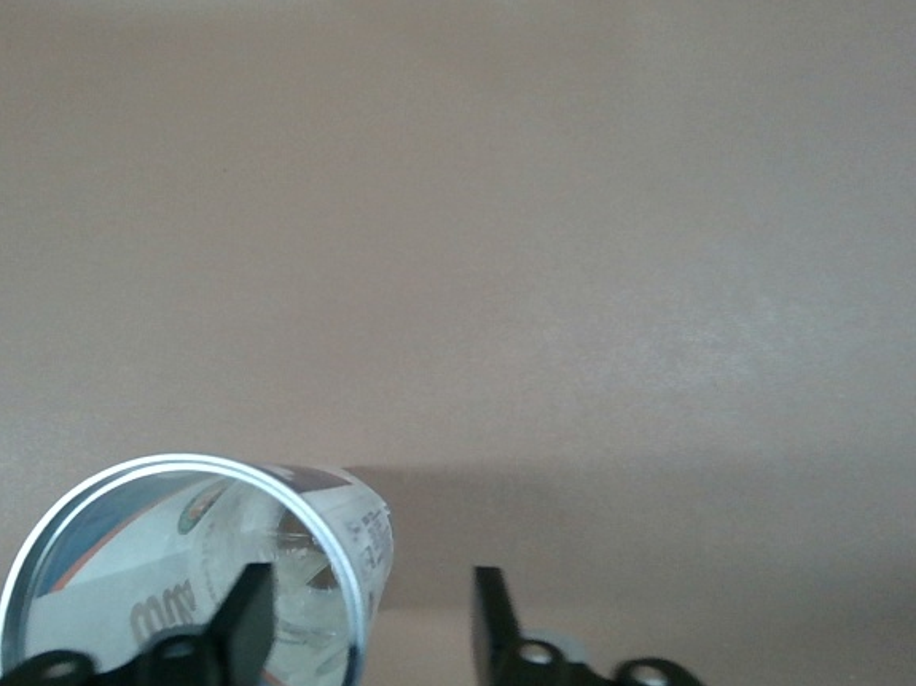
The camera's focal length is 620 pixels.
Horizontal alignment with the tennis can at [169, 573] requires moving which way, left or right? left
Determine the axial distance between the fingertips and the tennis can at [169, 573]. around 4.3 centimeters
